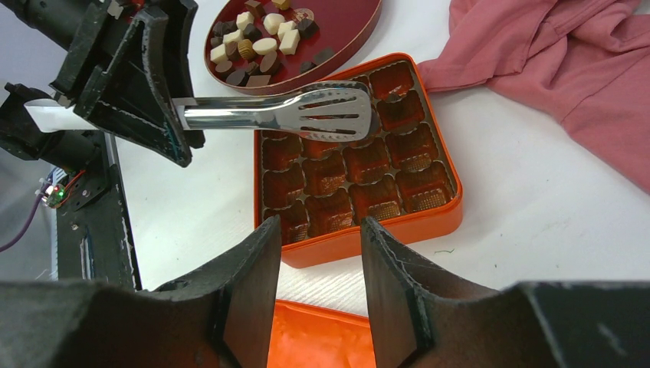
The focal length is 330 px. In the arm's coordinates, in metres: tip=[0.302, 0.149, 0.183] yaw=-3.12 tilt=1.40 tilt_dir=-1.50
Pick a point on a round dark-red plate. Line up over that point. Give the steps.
Round dark-red plate: pixel (346, 18)
Spot straight below the gripper: (386, 294)
Offset right in the image ≈ -0.020 m
Offset up in the image ≈ 0.387 m
Image right, in the arm's axes = (cos(yaw), sin(yaw)) = (cos(-3.12), sin(-3.12)) = (-1.000, -0.022)
Image up, in the arm's axes = (-sin(yaw), cos(yaw)) = (0.022, -1.000)
Move = offset right × image right + offset up × image up = -0.020 × (-1.000, -0.022) + 0.387 × (0.022, -1.000) = (0.029, -0.387) m
New position = tip + move = (0.302, 0.149) + (0.029, -0.387) = (0.331, -0.238) m
Distance to move = √(0.029² + (-0.387)²) = 0.388 m
Lined up before moving (within 0.02 m)? 0.388 ≥ 0.02, so no
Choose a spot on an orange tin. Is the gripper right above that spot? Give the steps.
Orange tin: pixel (385, 176)
Spot straight below the gripper: (386, 294)
Offset right in the image ≈ 0.014 m
Offset up in the image ≈ 0.099 m
Image right, in the arm's axes = (cos(yaw), sin(yaw)) = (cos(-3.12), sin(-3.12)) = (-1.000, -0.022)
Image up, in the arm's axes = (-sin(yaw), cos(yaw)) = (0.022, -1.000)
Move = offset right × image right + offset up × image up = 0.014 × (-1.000, -0.022) + 0.099 × (0.022, -1.000) = (-0.012, -0.099) m
New position = tip + move = (0.302, 0.149) + (-0.012, -0.099) = (0.290, 0.050) m
Distance to move = √((-0.012)² + (-0.099)²) = 0.100 m
Lined up (within 0.02 m)? 0.100 ≥ 0.02, so no
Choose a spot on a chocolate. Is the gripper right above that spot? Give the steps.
Chocolate: pixel (307, 27)
Spot straight below the gripper: (386, 294)
Offset right in the image ≈ -0.075 m
Offset up in the image ≈ 0.377 m
Image right, in the arm's axes = (cos(yaw), sin(yaw)) = (cos(-3.12), sin(-3.12)) = (-1.000, -0.022)
Image up, in the arm's axes = (-sin(yaw), cos(yaw)) = (0.022, -1.000)
Move = offset right × image right + offset up × image up = -0.075 × (-1.000, -0.022) + 0.377 × (0.022, -1.000) = (0.083, -0.375) m
New position = tip + move = (0.302, 0.149) + (0.083, -0.375) = (0.385, -0.226) m
Distance to move = √(0.083² + (-0.375)²) = 0.384 m
Lined up (within 0.02 m)? 0.384 ≥ 0.02, so no
